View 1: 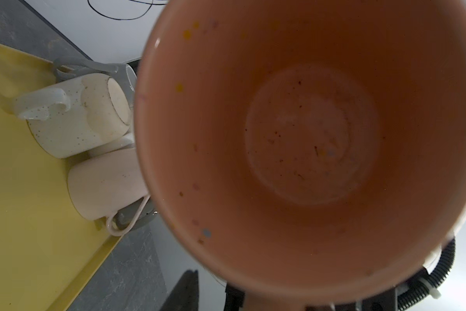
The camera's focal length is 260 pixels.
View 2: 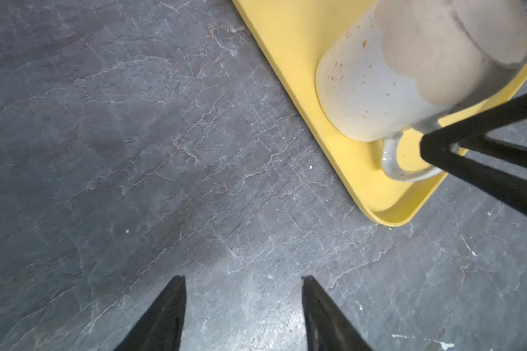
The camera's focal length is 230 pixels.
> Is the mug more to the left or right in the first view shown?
left
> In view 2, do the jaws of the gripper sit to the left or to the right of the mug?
left
